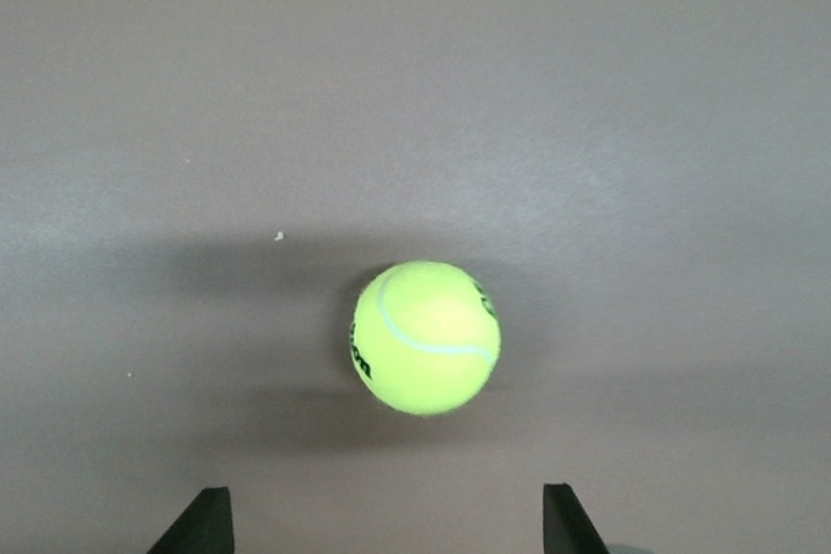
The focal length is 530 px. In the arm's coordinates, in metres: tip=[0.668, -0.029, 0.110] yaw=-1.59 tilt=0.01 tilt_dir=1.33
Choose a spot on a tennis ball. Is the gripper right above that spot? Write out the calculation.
Tennis ball: at (424, 331)
Going straight down, the gripper lands at: (402, 390)
Gap right in the image ≈ 0.011 m
Gap up in the image ≈ 0.041 m
Image right, in the arm's axes = (cos(yaw), sin(yaw)) = (cos(-1.59), sin(-1.59)) = (-0.019, -1.000)
Image up, in the arm's axes = (-sin(yaw), cos(yaw)) = (1.000, -0.019)
Move = gap right × image right + gap up × image up = 0.011 × (-0.019, -1.000) + 0.041 × (1.000, -0.019) = (0.041, -0.012) m
Target = tip + move = (0.668, -0.029) + (0.041, -0.012) = (0.709, -0.041) m
Distance to move = √(0.041² + (-0.012)²) = 0.043 m
Lined up (within 0.02 m)? 0.043 ≥ 0.02, so no
